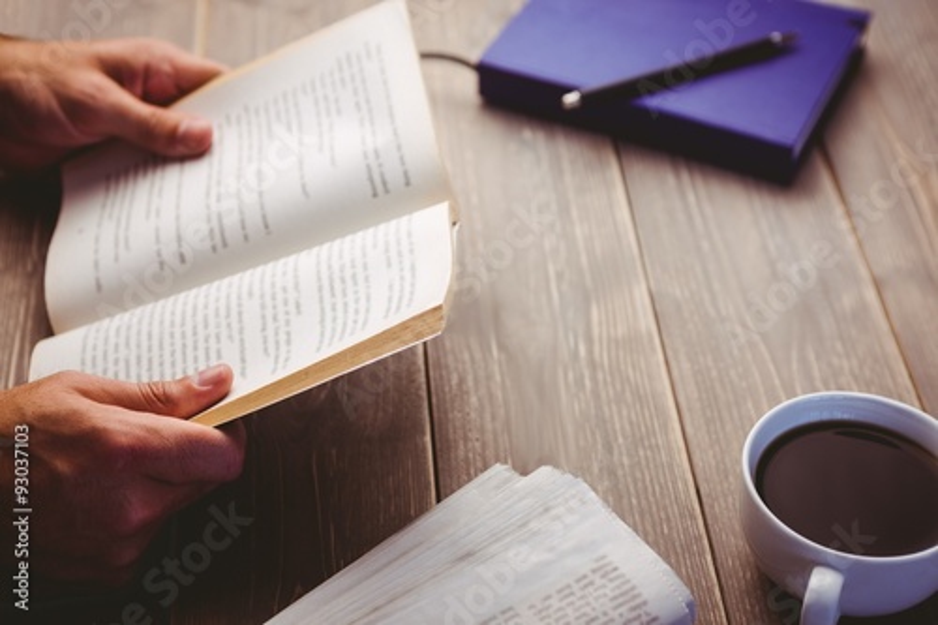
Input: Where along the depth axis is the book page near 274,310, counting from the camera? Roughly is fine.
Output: approximately 75 centimetres
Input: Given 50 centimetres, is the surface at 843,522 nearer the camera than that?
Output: nope
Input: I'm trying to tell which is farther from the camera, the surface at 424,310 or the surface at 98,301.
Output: the surface at 98,301
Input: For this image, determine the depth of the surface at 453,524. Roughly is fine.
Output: approximately 71 centimetres
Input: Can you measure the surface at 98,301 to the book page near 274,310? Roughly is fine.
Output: approximately 10 centimetres
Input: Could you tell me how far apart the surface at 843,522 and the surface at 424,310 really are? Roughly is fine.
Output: approximately 18 centimetres
